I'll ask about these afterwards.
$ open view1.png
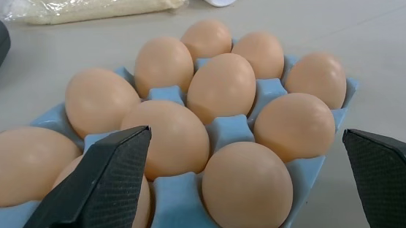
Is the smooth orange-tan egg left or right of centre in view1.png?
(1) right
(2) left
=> 1
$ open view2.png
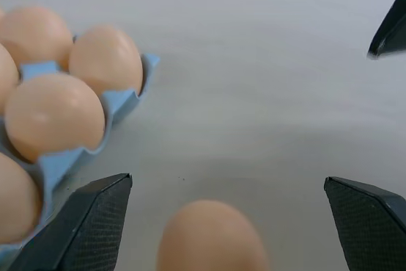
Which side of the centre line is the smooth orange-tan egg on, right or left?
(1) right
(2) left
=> 2
